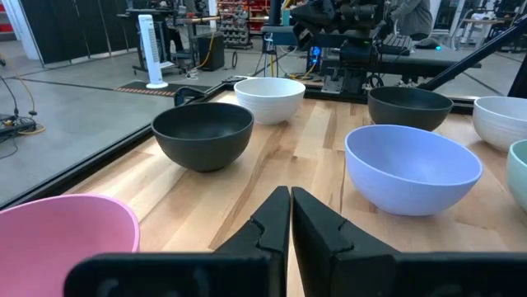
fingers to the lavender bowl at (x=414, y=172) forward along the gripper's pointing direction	0.226 m
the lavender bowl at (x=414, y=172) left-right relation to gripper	Right
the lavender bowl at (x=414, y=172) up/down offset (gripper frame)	Down 0.090 m
